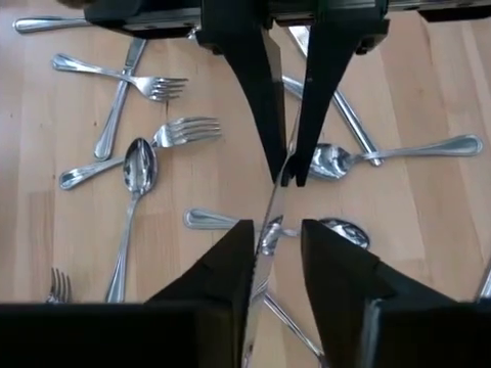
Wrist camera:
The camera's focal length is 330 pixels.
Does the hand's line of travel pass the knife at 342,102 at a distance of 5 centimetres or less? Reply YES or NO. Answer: NO
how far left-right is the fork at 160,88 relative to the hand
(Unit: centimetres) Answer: 10.9 centimetres left
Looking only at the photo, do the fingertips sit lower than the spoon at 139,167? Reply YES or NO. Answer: YES
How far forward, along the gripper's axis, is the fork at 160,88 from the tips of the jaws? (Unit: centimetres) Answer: 29.5 centimetres
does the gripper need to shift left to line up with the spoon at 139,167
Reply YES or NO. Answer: YES
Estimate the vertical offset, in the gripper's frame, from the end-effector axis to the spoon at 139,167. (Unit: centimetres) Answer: 5.2 centimetres down
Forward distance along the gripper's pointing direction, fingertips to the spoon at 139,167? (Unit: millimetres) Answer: 234 millimetres
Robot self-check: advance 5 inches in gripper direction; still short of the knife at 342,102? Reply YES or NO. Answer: YES
